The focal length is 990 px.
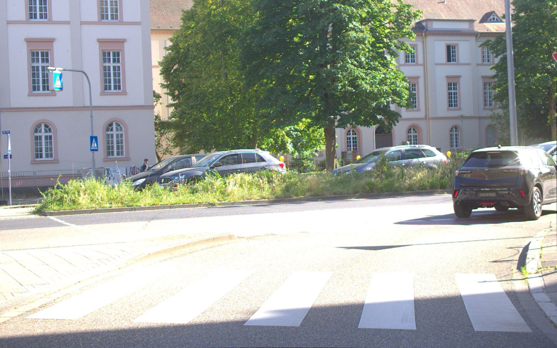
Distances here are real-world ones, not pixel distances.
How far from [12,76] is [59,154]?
7.46 m

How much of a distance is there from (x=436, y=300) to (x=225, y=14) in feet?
157

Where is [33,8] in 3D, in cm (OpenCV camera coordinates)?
(-1369, -904, 5596)

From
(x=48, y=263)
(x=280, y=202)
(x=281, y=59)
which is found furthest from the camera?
(x=281, y=59)

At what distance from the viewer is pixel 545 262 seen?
12.8 meters

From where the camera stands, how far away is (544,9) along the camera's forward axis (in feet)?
188

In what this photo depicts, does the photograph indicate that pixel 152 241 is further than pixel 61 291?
Yes

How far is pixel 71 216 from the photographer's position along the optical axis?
83.2 feet

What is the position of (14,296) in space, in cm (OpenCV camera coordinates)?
(-277, 133, 1051)

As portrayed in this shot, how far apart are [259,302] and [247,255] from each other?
14.3 feet

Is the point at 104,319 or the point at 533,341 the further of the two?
the point at 104,319

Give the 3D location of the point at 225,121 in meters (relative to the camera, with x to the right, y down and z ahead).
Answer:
(-2.97, -2.82, 57.55)

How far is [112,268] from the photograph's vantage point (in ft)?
42.6

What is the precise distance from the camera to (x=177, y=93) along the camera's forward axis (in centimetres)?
6979

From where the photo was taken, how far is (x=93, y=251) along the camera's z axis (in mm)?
15421

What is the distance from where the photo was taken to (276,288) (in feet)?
37.0

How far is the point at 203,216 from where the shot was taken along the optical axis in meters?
24.3

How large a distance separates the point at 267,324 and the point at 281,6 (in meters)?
43.5

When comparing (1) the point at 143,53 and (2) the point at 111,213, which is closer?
(2) the point at 111,213

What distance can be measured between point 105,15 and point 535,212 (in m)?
41.4

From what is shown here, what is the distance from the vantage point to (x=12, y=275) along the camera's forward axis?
498 inches

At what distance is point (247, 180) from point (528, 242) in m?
13.4

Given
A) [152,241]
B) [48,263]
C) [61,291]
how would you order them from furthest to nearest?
[152,241]
[48,263]
[61,291]
